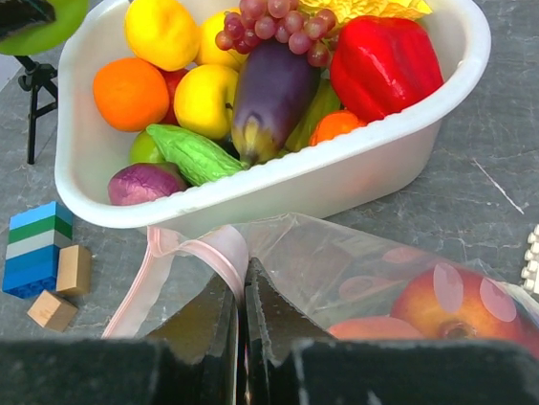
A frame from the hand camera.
Q: To set a cup at the far right of the pair in the image, next to which object should it go, the orange seen at (129, 87) or the red pepper seen at (385, 69)?
A: The red pepper.
Q: Is the right half of the image free of the orange seen at (129, 87)?
A: Yes.
Q: If the image were rotated 90 degrees clockwise, would the purple eggplant be above or below the red pepper seen at (385, 69)?
A: Above.
